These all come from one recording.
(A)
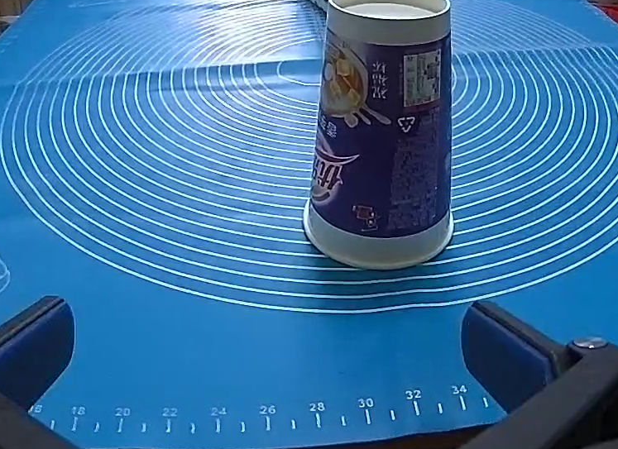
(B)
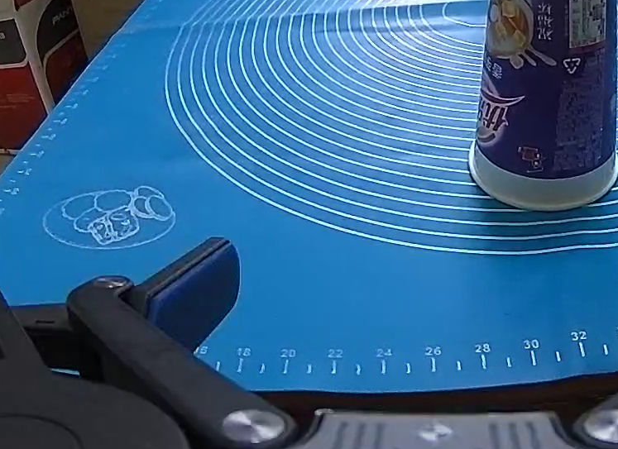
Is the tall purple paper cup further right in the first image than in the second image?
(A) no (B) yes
A
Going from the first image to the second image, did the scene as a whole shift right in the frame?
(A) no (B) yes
B
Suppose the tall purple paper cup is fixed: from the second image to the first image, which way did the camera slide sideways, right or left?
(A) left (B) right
B
